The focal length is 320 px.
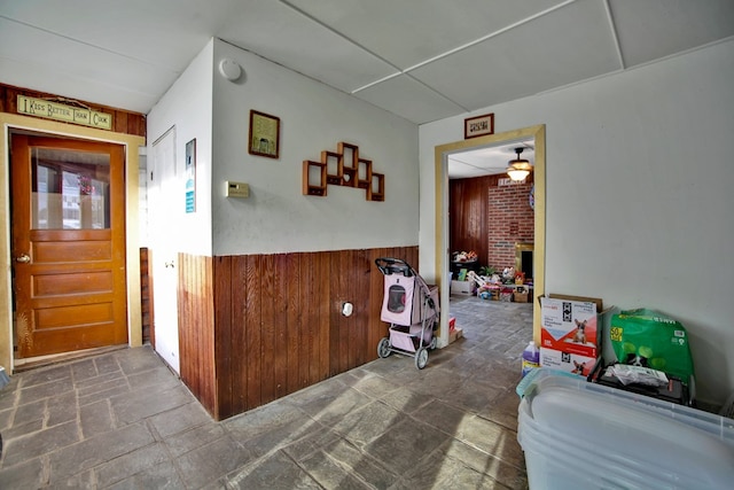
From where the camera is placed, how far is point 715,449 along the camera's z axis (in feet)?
3.47

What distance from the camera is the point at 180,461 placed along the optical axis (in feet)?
6.00

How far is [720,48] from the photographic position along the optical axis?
2.20 m

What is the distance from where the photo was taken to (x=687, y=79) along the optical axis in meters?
2.32

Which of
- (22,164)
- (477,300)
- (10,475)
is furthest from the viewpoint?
(477,300)

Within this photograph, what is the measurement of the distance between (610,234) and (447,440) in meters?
2.08

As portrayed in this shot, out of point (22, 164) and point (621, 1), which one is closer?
point (621, 1)

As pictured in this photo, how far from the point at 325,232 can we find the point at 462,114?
2010 millimetres

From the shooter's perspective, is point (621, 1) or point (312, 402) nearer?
point (621, 1)

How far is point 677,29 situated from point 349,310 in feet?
10.1

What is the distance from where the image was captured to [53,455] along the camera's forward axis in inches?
73.8

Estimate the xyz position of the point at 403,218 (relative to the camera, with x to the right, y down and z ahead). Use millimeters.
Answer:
(412, -301, 3682)

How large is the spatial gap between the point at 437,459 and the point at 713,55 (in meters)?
3.25

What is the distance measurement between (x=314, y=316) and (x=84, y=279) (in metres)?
2.61

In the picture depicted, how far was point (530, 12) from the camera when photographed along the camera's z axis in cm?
188

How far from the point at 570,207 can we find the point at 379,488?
2.62 meters

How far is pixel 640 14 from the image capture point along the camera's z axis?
6.19ft

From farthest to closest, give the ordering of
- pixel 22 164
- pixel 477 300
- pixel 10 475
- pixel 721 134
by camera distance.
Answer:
pixel 477 300 > pixel 22 164 > pixel 721 134 > pixel 10 475

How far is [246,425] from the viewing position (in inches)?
85.8

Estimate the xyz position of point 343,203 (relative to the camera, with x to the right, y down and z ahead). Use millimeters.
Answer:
(-219, -385, 3004)

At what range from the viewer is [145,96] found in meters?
3.10

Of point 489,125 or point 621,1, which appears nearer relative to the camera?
point 621,1

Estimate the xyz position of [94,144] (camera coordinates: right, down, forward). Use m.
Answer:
(-2.89, -1.07, 3.42)
